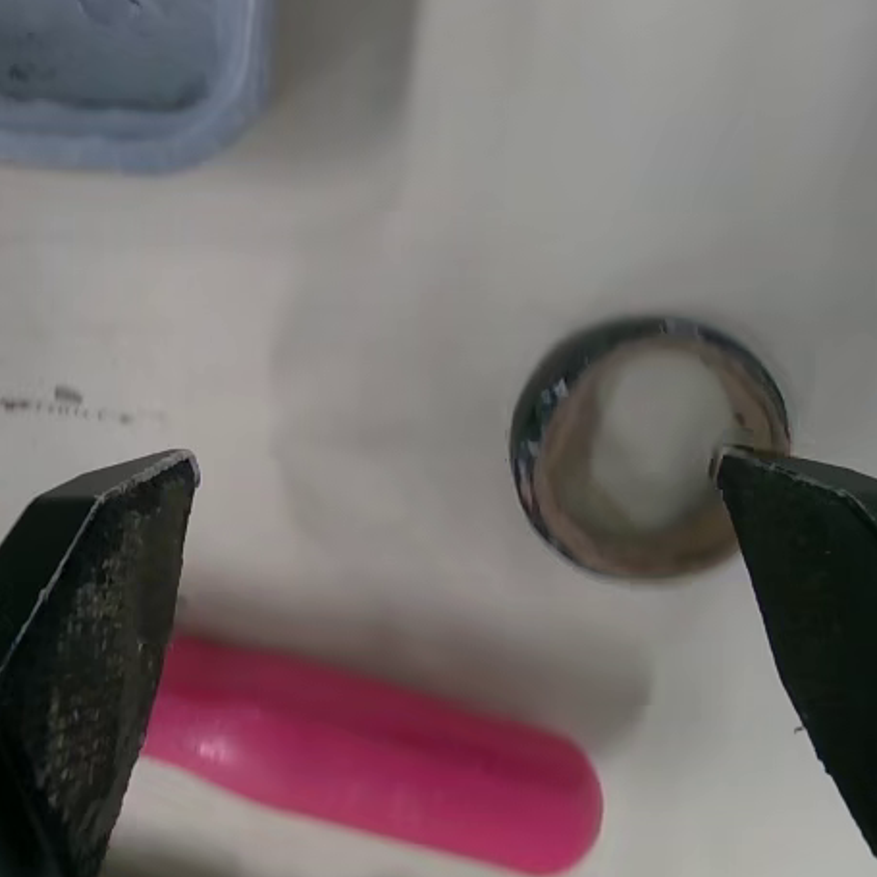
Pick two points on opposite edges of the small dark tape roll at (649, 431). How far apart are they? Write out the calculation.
Actual size ~ 4.1 cm
Endpoints: (576, 566), (708, 326)
Size in the image = sqrt((708 - 576)**2 + (566 - 326)**2) = 274 px
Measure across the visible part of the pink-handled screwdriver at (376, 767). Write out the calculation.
Actual size ~ 2.2 cm
Endpoints: (359, 829), (399, 686)
Size in the image = sqrt((399 - 359)**2 + (829 - 686)**2) = 148 px
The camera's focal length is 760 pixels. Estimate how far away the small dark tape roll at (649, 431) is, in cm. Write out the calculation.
Depth = focal length * actual size / size in the image = 760 * 4.1 / 274 = 11.4 cm
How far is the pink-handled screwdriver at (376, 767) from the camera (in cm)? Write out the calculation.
Depth = focal length * actual size / size in the image = 760 * 2.2 / 148 = 11.3 cm
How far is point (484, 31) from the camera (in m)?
0.10
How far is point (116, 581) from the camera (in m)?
0.07
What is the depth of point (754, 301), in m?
0.11
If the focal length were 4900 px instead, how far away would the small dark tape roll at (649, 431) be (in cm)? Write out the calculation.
Depth = focal length * actual size / size in the image = 4900 * 4.1 / 274 = 73.3 cm
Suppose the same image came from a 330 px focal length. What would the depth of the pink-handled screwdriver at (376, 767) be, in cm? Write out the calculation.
Depth = focal length * actual size / size in the image = 330 * 2.2 / 148 = 4.9 cm
